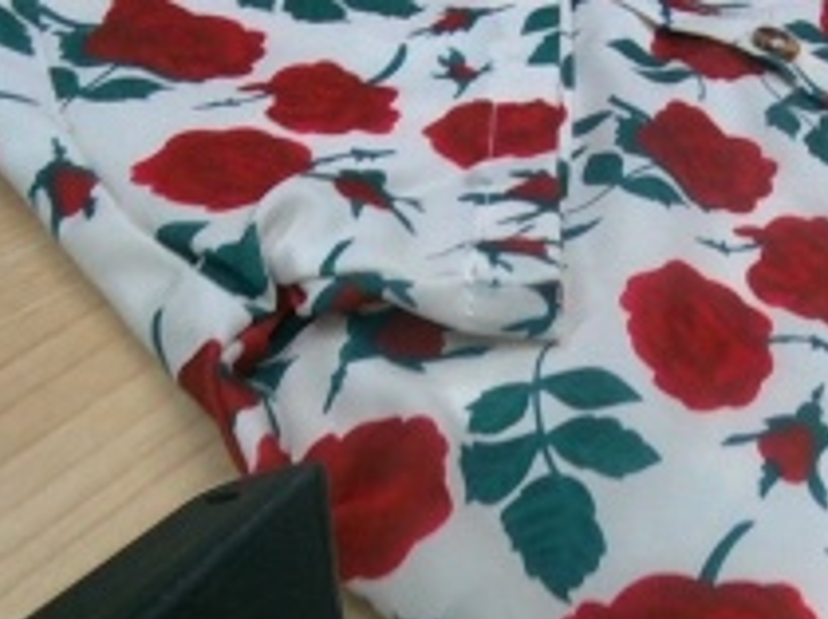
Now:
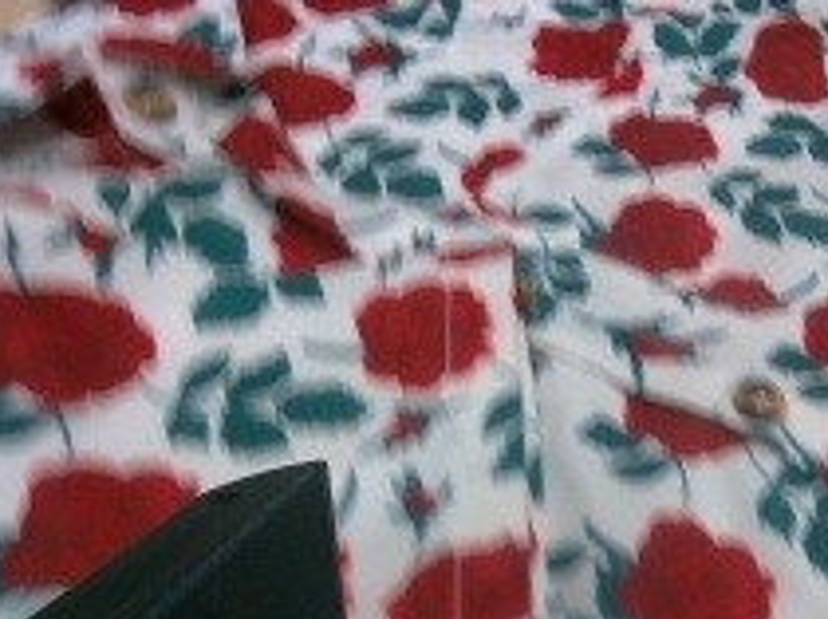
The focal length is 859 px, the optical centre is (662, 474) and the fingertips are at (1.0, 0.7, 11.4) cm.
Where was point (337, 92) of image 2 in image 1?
out of view
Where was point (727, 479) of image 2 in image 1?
[740, 92]
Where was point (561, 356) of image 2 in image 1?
out of view
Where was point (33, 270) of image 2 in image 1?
out of view
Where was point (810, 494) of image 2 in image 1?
[814, 112]
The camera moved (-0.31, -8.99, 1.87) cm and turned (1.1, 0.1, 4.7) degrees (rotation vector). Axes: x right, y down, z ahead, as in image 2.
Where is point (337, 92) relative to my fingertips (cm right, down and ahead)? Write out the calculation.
Same point in image 1: out of view, so can't triangulate
Depth ~ 26.6 cm
Right of the camera ~ -10.2 cm
Down from the camera ~ -11.9 cm
Offset = (right, down, depth) - fingertips = (-10.2, -11.9, 26.6) - (1.0, 0.7, 11.4) = (-11.2, -12.6, 15.2) cm
Between the fingers? no
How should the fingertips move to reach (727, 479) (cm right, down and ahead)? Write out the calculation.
Same point in image 1: (740, 92)
Lens distortion: small
With the camera's turn undone = (740, 92) rotated by (-1.1, -0.1, -4.7) degrees = (707, 107)
Shift in y = 107 - 479 = -372 px
Pixels from centre = 107 - 474 = -367 px
Depth = (focal length * move down - pixels from centre * move ahead) / shift = (859 * (-8.99) - (-367) * 1.87) / (-372) = (-7722.41 - (-686.29)) / (-372) = -7036.12 / (-372) = 18.9 cm
Right of the camera = (x - centre x) * depth / focal length = (727 - 662) * 18.9 / 859 = 1.4 cm
Down from the camera = (y - centre y) * depth / focal length = (479 - 474) * 18.9 / 859 = 0.1 cm
Offset = (right, down, depth) - fingertips = (1.4, 0.1, 18.9) - (1.0, 0.7, 11.4) = (0.4, -0.6, 7.5) cm
Between the fingers? no
